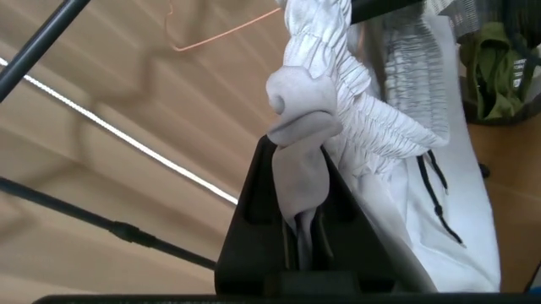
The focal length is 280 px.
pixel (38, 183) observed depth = 24.4 inches
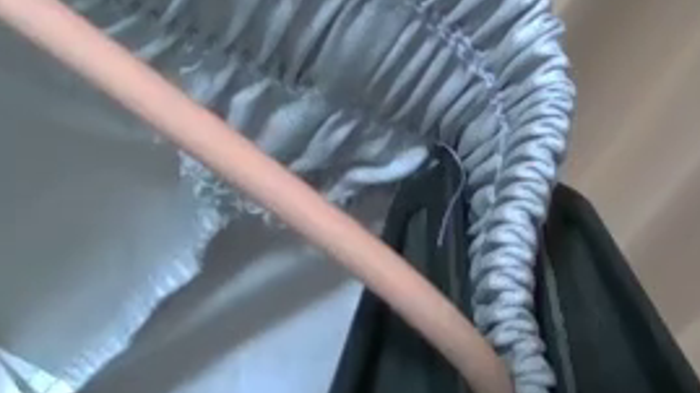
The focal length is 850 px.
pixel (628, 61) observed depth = 24.5 inches
